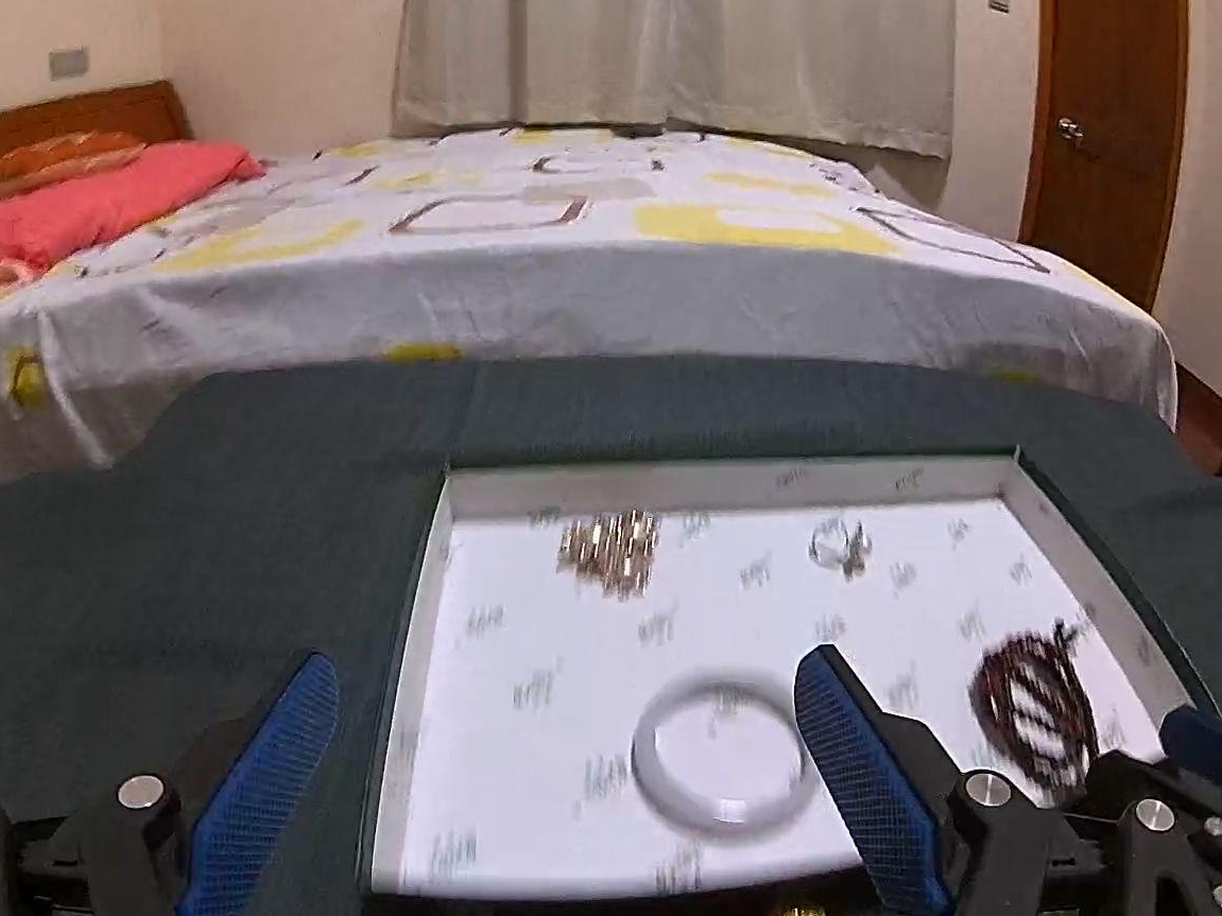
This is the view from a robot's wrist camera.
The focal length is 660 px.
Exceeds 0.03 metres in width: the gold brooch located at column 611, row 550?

yes

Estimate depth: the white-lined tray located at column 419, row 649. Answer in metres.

Roughly 0.247 metres from the viewpoint.

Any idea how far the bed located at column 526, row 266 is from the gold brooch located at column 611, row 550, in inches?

I'd say 13.4 inches.

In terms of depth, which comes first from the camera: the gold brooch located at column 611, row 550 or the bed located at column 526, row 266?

The closer one is the gold brooch.

